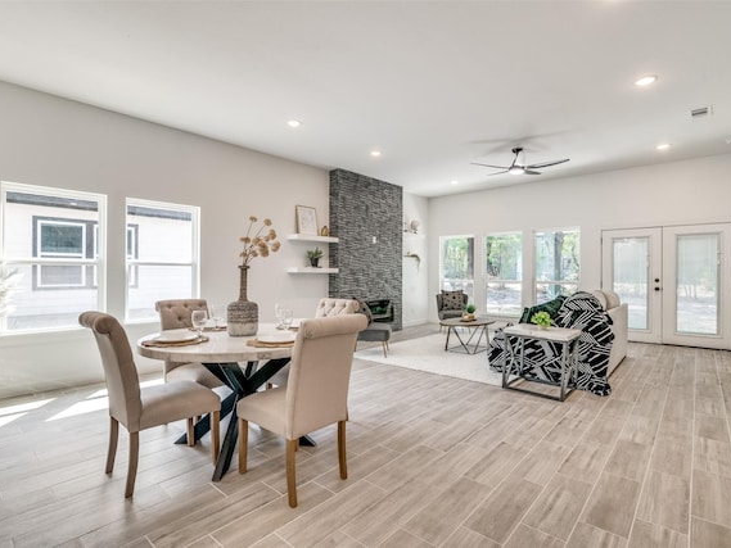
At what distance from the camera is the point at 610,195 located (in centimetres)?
662

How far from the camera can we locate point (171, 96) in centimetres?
379

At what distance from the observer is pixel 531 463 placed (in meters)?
2.36

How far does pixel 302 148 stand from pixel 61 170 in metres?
2.78

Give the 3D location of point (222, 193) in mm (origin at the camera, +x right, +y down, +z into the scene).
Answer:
(-1942, -1099, 5147)

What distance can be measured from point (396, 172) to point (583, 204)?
348 centimetres

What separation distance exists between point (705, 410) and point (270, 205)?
5493 mm

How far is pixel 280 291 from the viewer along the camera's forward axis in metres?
5.90

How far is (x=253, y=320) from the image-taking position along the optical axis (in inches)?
102

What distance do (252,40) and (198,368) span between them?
2.51 m

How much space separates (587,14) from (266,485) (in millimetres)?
3609

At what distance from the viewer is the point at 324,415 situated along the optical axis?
6.83ft

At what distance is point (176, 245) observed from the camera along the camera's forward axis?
4.82 meters

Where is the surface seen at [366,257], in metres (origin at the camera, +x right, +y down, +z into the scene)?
(0.02, -0.31, 7.14)

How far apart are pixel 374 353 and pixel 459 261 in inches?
157

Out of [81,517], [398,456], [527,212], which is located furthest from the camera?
[527,212]

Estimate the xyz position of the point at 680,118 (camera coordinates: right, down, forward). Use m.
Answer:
(3.57, -1.76, 4.29)

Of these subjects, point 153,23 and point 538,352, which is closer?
point 153,23

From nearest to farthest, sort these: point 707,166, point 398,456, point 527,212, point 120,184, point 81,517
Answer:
point 81,517 < point 398,456 < point 120,184 < point 707,166 < point 527,212

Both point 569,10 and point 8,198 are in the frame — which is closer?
point 569,10

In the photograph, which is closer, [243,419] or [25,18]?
[243,419]

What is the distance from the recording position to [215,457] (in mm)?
2317

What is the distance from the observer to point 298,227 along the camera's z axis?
6076mm
